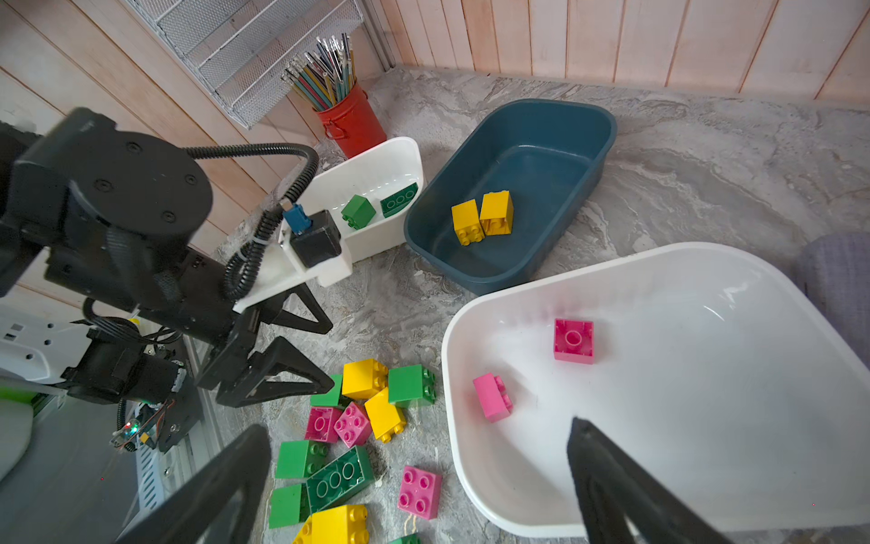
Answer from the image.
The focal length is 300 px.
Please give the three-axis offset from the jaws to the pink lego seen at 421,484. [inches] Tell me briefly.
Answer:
The move is 0.3 inches right, 7.6 inches down and 3.8 inches forward.
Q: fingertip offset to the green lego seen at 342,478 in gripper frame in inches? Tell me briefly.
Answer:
I'd say 2.7 inches left, 8.8 inches down and 4.7 inches forward.
